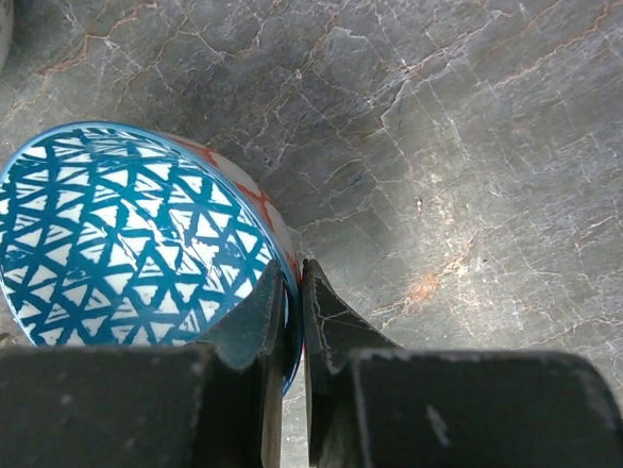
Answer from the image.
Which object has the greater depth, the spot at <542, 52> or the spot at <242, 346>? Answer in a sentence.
The spot at <542, 52> is further.
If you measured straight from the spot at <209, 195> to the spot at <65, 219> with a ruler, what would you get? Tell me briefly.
5.6 cm or so.
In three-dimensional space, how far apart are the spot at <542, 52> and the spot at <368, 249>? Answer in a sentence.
They're about 9.7 cm apart.
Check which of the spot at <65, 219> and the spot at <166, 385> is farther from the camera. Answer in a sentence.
It's the spot at <65, 219>.
